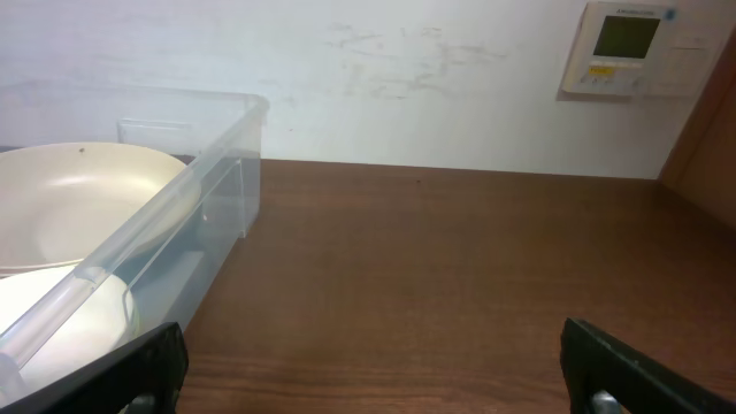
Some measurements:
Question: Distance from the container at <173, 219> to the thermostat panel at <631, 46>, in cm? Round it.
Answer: 64 cm

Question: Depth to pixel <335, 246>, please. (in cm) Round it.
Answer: 42 cm

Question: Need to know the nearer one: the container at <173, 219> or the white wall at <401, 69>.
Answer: the container

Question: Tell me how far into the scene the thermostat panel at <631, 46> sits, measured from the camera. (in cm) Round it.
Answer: 54 cm

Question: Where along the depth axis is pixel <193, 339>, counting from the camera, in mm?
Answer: 295 mm

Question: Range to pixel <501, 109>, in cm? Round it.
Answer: 59 cm

